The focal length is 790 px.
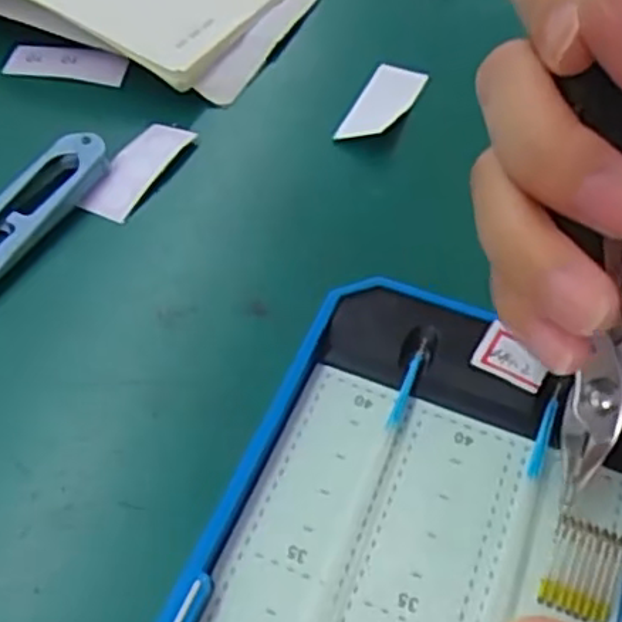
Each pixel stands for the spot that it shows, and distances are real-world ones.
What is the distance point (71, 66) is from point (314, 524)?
203 millimetres

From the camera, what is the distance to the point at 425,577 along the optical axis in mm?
175

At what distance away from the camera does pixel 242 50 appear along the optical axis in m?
0.297

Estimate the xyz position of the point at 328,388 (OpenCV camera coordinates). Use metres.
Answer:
(0.004, 0.020, 0.205)

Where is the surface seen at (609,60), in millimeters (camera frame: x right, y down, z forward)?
(52, -44, 145)

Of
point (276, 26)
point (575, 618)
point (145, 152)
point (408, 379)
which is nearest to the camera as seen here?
point (575, 618)

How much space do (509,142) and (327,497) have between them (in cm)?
8.8

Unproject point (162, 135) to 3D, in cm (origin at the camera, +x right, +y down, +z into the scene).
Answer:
(-5.1, -6.0, 27.2)

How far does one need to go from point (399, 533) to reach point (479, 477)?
25mm

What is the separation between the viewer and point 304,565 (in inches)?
6.88

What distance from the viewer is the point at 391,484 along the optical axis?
188 millimetres

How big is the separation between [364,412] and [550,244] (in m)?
0.068

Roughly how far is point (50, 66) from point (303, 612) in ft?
0.738

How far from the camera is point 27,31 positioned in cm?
29.9

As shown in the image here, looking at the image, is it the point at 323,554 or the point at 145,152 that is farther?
the point at 145,152

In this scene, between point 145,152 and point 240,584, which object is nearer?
point 240,584

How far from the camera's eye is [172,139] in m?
0.272

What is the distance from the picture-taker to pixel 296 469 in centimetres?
19.0

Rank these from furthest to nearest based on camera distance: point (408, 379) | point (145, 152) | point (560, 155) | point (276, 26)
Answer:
point (276, 26) → point (145, 152) → point (408, 379) → point (560, 155)

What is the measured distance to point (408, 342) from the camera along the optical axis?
209mm

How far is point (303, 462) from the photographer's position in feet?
0.627

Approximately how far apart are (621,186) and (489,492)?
78 mm

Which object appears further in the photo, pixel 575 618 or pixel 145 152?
pixel 145 152
